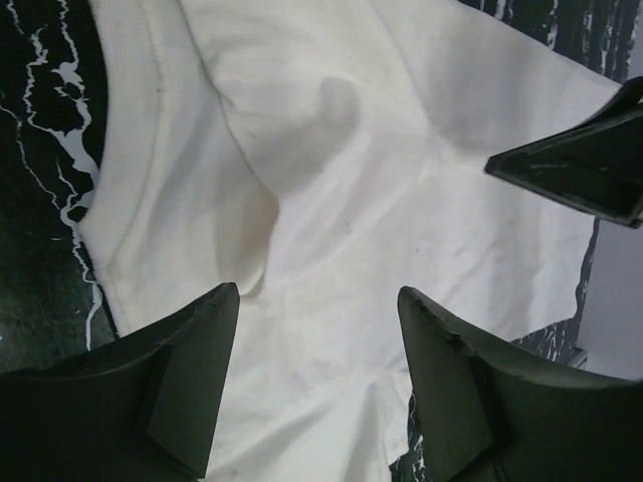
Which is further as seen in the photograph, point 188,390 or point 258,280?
point 258,280

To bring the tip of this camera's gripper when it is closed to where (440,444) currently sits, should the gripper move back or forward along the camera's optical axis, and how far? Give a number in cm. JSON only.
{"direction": "back", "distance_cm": 4.9}

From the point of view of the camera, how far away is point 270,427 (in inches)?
11.32

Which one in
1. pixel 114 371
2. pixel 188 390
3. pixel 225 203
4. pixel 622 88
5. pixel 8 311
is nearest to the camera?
pixel 114 371

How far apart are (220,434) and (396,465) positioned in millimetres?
248

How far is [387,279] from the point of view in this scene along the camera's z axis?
1.096 ft

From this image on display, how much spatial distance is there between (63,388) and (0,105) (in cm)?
16.6

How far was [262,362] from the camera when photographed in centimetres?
26.9

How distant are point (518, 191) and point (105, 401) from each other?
0.463 metres

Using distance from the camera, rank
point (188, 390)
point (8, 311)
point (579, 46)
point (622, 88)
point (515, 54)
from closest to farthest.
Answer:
point (188, 390) → point (8, 311) → point (622, 88) → point (515, 54) → point (579, 46)

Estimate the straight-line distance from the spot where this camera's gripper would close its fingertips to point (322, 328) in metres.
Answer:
0.157

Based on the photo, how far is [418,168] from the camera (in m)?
0.309

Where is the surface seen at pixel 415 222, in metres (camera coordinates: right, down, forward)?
(0.080, -0.019, 0.339)

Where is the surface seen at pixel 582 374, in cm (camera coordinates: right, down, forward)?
(4.8, 2.4, 7.2)

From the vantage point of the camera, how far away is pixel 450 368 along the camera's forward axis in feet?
0.303

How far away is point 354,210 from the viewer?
0.272 m

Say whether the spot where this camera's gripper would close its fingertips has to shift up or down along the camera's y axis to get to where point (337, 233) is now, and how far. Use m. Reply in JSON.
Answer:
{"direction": "up", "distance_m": 0.027}

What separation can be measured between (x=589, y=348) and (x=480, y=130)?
0.633 m

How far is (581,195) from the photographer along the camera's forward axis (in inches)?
9.51

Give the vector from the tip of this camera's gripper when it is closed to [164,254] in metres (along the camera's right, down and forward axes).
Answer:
(-0.085, -0.014, 0.064)

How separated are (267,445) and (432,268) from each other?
0.209m

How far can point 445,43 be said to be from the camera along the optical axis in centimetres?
31.3

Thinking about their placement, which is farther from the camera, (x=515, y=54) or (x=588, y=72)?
(x=588, y=72)

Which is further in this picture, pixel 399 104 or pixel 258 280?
pixel 399 104

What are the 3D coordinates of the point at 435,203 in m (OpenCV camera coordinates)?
(0.101, -0.037, 0.350)

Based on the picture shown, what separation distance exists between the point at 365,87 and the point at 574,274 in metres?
0.519

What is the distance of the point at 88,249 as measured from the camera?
0.191m
